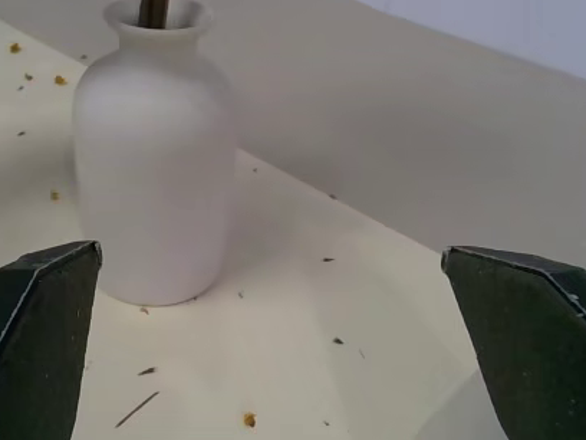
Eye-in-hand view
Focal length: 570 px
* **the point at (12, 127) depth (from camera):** 39.7 cm
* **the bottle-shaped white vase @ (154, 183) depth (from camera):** 24.4 cm
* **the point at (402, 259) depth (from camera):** 36.3 cm
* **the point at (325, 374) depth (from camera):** 28.1 cm
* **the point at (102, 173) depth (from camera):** 24.5 cm
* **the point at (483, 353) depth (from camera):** 9.5 cm
